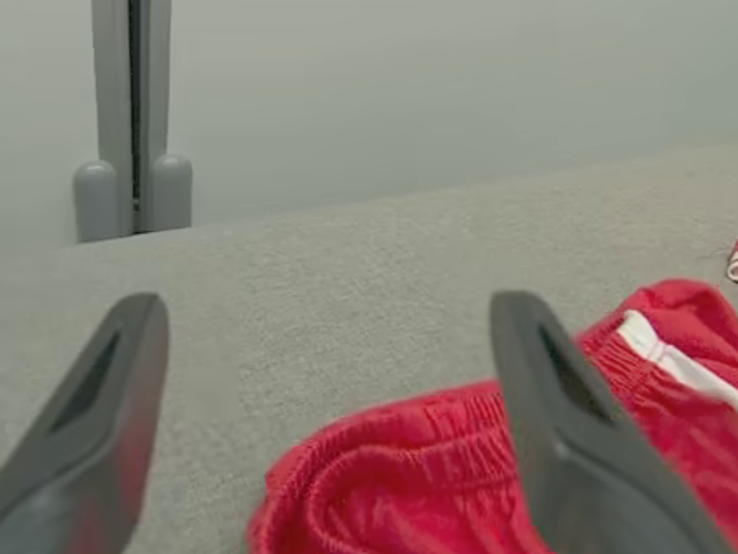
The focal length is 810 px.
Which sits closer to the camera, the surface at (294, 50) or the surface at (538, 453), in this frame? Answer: surface at (538, 453)
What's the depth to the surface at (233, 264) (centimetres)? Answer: 43.5
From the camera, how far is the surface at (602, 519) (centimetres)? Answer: 7.4
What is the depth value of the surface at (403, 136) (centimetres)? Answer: 90.8
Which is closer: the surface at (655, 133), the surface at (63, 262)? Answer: surface at (63, 262)
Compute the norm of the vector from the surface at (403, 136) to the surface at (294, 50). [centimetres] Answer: 18.2
